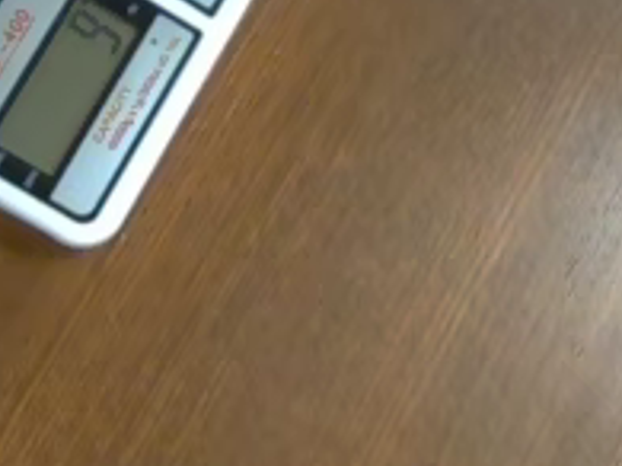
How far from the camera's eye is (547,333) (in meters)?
0.328

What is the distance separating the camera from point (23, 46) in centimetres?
29.4

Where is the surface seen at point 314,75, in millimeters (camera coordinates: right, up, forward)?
(0, 49, 331)

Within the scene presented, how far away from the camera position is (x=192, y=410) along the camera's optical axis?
302mm

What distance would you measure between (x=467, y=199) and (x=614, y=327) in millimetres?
61

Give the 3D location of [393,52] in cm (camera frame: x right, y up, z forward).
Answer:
(2.5, 5.6, 33.8)

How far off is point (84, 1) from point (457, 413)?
16.5 centimetres

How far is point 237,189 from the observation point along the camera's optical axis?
12.56 inches

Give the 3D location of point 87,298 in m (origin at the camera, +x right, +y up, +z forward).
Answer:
(-0.067, -0.020, 0.303)

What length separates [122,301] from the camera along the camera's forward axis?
0.305 meters

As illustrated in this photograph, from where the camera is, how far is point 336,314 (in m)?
0.317

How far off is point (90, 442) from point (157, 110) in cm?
9.9

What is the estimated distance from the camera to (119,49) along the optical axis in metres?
0.303

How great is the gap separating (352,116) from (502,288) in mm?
71

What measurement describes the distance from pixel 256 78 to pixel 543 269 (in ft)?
0.353

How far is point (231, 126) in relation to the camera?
12.71 inches

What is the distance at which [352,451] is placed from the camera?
0.309 m

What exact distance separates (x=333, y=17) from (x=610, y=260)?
0.116 m
